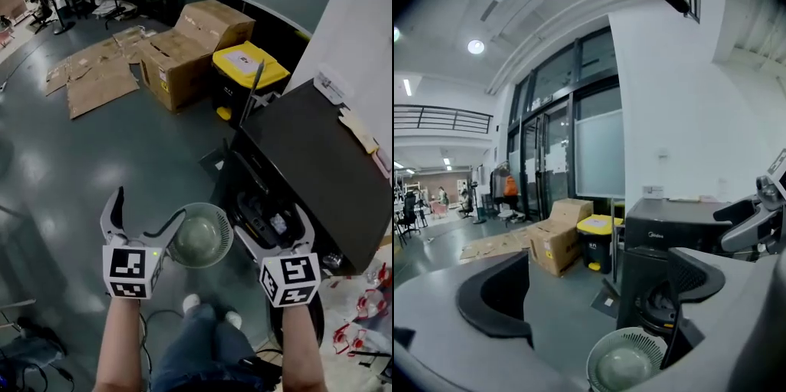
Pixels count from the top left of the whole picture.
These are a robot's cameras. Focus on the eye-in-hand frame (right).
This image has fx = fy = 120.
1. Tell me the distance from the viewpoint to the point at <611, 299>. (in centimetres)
76.3 centimetres
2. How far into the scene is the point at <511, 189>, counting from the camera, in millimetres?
2305 millimetres
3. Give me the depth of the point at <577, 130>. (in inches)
69.1 inches
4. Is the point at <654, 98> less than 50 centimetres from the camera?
no
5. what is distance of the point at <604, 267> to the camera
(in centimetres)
105.9 centimetres
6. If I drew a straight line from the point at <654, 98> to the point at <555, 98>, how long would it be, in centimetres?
180.4 centimetres
